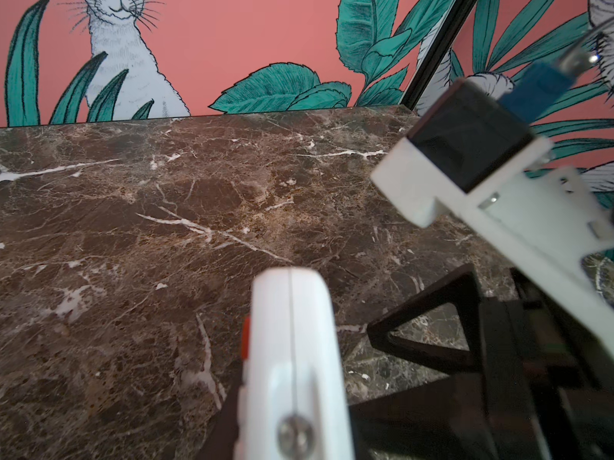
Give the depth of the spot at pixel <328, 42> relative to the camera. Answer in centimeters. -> About 48.7 centimeters.
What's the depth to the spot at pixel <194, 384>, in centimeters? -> About 7.5 centimeters from the camera.
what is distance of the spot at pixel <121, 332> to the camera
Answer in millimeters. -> Its depth is about 189 millimeters.
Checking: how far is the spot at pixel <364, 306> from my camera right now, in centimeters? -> The spot at pixel <364, 306> sits about 27.4 centimeters away.
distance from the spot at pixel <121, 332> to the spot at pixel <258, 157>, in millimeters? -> About 264 millimeters.
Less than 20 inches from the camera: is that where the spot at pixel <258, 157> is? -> yes
